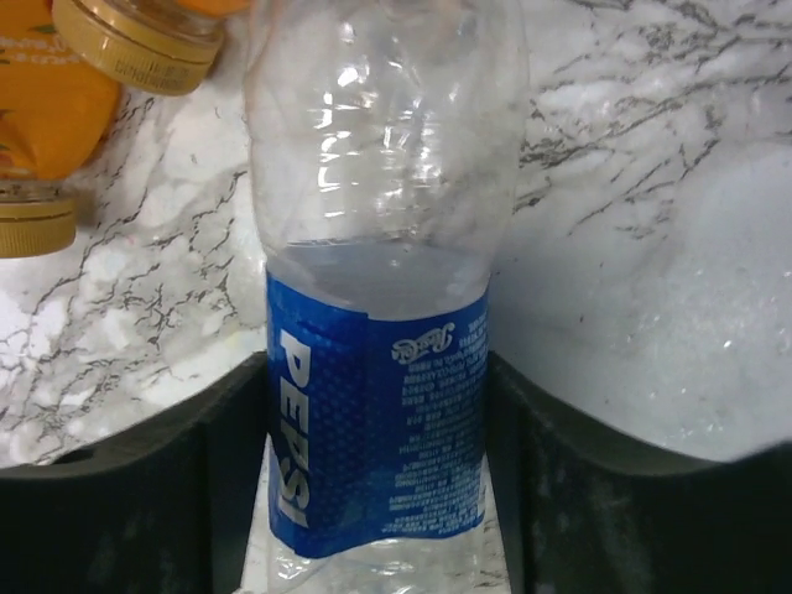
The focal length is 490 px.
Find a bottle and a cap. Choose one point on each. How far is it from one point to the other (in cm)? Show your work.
Bottle: at (386, 108), depth ≈ 13.3 cm
Cap: at (37, 210), depth ≈ 15.4 cm
Gap across the image ≈ 11.5 cm
Depth gap = 15.4 − 13.3 = 2.1 cm
Total distance = √(gap across the image² + depth gap²) = √(11.5² + 2.1²) = 11.7 cm
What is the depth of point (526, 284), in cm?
14.3
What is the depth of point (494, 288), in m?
0.146
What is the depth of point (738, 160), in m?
0.121
